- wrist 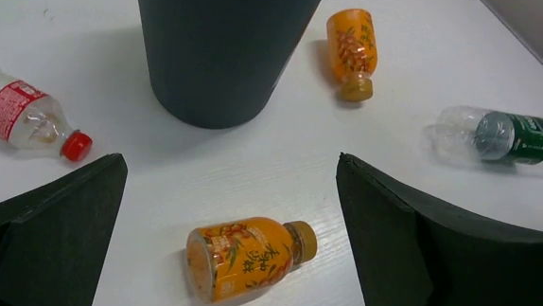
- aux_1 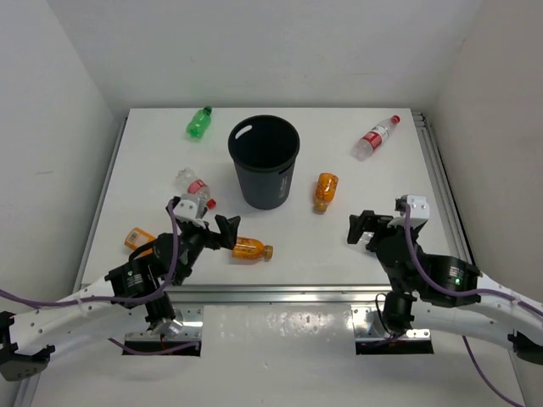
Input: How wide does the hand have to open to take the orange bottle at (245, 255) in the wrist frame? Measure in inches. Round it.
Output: about 2 inches
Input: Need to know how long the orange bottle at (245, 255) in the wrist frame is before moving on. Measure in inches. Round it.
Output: about 5 inches
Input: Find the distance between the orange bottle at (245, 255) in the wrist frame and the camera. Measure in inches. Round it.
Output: about 12 inches
